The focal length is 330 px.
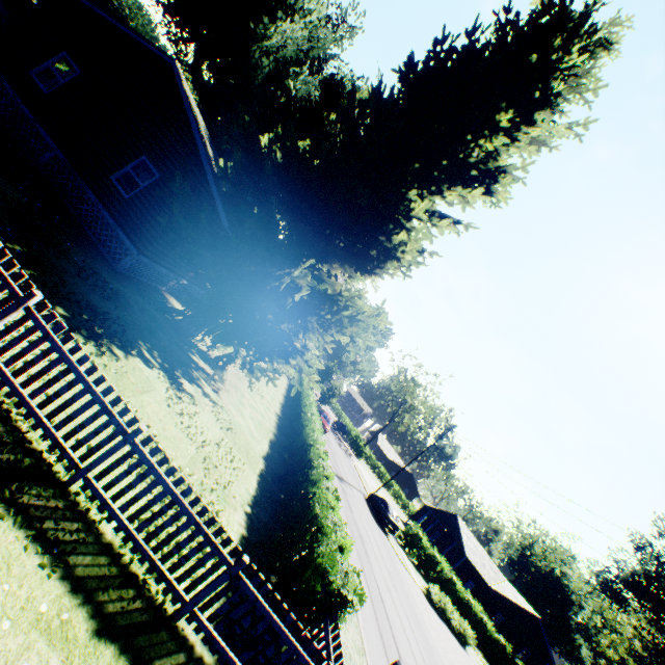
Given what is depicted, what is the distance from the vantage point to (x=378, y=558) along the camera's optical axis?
64.0 ft

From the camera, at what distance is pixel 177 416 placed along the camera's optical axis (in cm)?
923

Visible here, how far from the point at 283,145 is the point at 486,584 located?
47502 mm

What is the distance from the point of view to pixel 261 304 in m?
12.3

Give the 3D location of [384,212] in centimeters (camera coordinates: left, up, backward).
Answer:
(-210, 481, -1334)

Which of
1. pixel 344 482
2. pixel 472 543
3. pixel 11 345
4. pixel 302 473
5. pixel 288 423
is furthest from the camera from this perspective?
pixel 472 543

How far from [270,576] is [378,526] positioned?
75.4 feet

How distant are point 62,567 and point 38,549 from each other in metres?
0.37

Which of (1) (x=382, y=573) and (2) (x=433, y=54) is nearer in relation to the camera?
(2) (x=433, y=54)

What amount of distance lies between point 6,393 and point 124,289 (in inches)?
330

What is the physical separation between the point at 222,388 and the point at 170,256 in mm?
6279

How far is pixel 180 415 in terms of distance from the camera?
9.38m

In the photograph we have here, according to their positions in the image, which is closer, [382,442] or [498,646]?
[498,646]

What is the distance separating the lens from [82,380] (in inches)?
193

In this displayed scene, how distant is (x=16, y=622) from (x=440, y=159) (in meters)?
16.4

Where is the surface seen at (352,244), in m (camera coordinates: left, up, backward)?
(-0.90, 3.88, -14.70)

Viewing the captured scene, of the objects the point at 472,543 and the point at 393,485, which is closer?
the point at 472,543

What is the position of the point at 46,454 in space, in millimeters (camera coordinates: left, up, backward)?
(4163, -1776, -4836)

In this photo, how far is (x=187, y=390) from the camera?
11133 millimetres

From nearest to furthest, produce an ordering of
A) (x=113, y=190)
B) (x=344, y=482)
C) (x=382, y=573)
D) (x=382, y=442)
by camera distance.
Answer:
(x=113, y=190) < (x=382, y=573) < (x=344, y=482) < (x=382, y=442)

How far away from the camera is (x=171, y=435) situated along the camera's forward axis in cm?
828

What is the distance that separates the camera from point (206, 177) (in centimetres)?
1334

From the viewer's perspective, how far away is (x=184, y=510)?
496 cm
